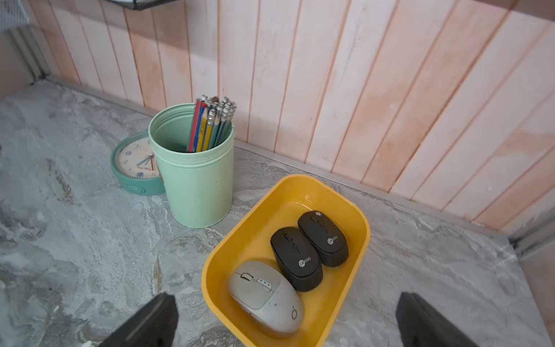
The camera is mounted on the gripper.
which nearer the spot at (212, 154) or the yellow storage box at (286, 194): the spot at (212, 154)
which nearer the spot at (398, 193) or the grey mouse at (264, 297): the grey mouse at (264, 297)
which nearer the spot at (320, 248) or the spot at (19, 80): the spot at (320, 248)
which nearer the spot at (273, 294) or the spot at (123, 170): the spot at (273, 294)
